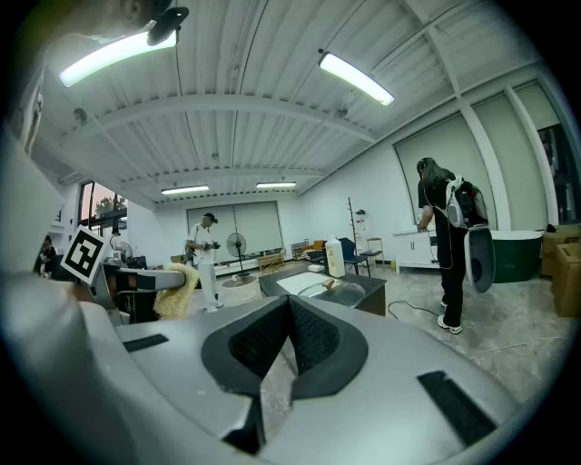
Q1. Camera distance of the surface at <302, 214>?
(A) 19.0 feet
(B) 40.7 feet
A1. A

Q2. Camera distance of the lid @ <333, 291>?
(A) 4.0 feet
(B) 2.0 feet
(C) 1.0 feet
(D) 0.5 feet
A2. B

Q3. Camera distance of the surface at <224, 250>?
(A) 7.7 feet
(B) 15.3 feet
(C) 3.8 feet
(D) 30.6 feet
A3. B

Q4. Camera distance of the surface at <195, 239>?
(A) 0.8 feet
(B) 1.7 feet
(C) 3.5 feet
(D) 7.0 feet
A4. D

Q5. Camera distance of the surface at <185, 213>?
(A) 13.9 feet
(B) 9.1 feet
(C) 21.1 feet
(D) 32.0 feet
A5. A

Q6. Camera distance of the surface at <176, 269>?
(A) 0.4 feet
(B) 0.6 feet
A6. B

